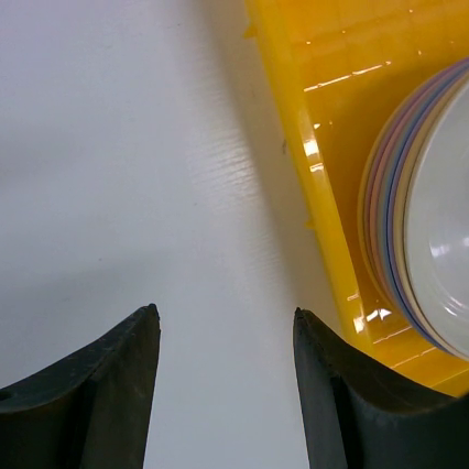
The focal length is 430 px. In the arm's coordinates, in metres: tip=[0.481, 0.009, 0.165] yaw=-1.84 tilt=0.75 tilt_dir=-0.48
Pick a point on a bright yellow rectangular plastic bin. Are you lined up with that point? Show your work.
Bright yellow rectangular plastic bin: pixel (344, 60)
Spot straight below the gripper: (196, 261)
Error right in the picture ≈ 0.101 m
Error up in the picture ≈ 0.134 m
Picture right, in the arm's axes = (cos(yaw), sin(yaw)) = (cos(-1.84), sin(-1.84)) = (-0.266, -0.964)
Picture up, in the arm's axes = (-sin(yaw), cos(yaw)) = (0.964, -0.266)
Move = error right * picture right + error up * picture up = 0.101 * (-0.266, -0.964) + 0.134 * (0.964, -0.266) = (0.102, -0.133) m
Goal = tip + move = (0.481, 0.009) + (0.102, -0.133) = (0.583, -0.124) m
Distance to move = sqrt(0.102^2 + (-0.133)^2) = 0.168 m
Lined up (within 0.02 m)? 0.168 >= 0.02, so no
